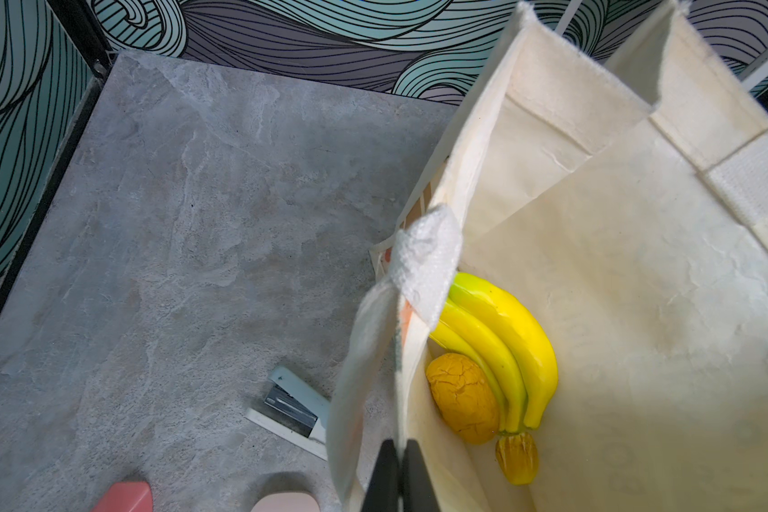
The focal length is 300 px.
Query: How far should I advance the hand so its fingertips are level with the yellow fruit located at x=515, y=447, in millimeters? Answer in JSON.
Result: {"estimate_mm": 133}
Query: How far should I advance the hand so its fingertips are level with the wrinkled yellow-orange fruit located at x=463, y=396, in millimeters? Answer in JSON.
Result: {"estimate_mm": 157}
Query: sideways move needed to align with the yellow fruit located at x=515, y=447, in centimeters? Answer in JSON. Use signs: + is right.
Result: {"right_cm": 11.9}
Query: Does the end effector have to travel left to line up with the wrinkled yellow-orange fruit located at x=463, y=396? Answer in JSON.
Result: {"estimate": false}
